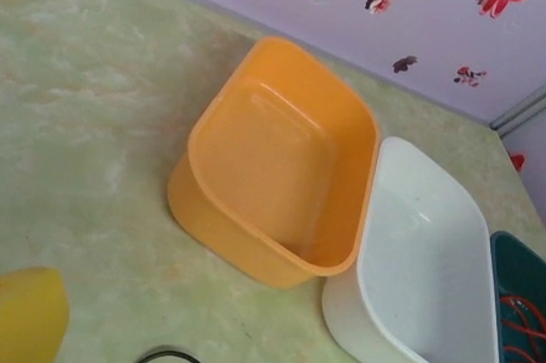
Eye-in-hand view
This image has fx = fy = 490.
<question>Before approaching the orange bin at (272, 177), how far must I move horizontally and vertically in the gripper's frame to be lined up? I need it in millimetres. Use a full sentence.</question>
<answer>The in-plane displacement from the gripper axis to the orange bin at (272, 177) amounts to 36mm to the left and 214mm down.</answer>
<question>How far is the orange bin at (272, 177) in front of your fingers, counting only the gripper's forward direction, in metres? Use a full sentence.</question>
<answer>For the fingertips to be even with the orange bin at (272, 177), the arm must advance 0.314m.</answer>
